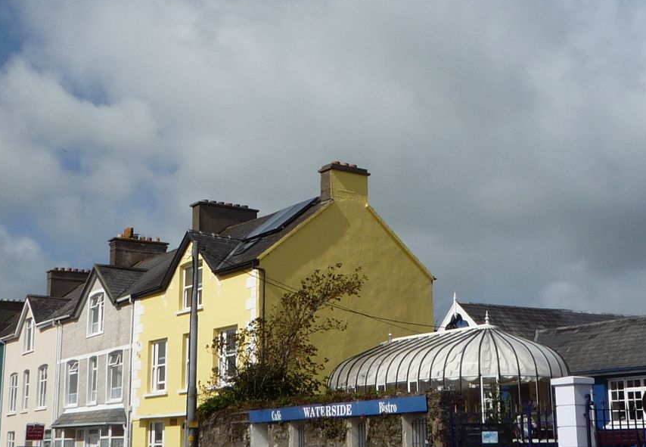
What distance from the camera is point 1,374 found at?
52820 mm

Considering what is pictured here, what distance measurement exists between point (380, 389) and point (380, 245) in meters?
9.38

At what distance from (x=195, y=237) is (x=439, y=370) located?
1307cm

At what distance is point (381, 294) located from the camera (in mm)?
34934

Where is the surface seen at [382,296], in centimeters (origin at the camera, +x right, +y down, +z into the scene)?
(207, 256, 3494)

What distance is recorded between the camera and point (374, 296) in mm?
34718

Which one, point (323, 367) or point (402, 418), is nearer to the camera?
point (402, 418)

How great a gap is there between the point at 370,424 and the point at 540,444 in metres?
3.81

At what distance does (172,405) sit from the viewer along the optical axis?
115 ft

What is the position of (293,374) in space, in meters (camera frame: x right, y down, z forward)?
(-0.88, 4.53, 30.22)

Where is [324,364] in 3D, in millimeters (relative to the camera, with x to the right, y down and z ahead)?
(62, 4580, 32673)

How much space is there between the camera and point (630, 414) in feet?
98.2

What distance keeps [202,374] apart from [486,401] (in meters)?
13.1

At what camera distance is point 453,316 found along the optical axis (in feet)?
131

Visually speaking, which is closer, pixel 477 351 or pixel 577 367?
pixel 477 351

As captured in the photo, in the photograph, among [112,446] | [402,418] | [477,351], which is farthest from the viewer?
[112,446]

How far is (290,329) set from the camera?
3117 centimetres

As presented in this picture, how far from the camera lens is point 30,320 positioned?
49.5 metres

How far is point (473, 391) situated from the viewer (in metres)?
25.1

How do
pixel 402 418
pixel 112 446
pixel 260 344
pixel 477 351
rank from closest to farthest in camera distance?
pixel 402 418 < pixel 477 351 < pixel 260 344 < pixel 112 446

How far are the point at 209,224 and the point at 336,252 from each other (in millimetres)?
7179

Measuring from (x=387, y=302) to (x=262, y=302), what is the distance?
5020 mm

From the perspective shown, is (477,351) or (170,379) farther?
(170,379)
